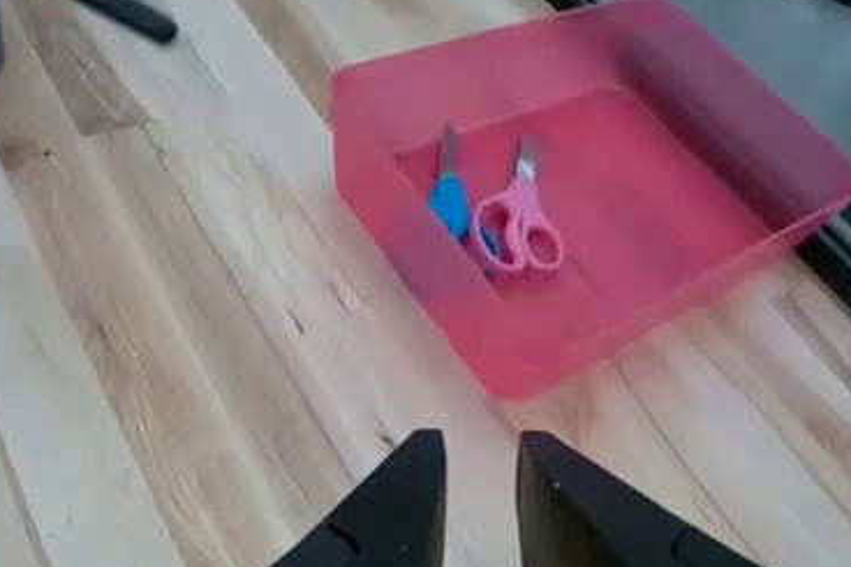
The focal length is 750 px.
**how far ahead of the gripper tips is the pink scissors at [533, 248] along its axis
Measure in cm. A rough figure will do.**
About 32 centimeters.

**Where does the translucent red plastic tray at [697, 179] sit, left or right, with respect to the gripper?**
It's right for the translucent red plastic tray at [697, 179].

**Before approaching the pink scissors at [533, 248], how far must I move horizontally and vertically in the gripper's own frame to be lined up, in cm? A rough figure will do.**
The sideways and vertical offset from the gripper's axis to the pink scissors at [533, 248] is 6 centimeters right and 5 centimeters down.

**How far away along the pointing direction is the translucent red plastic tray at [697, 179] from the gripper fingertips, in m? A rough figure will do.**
0.40 meters or so.

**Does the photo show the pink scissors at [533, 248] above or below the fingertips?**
In the photo, the pink scissors at [533, 248] is above the fingertips.

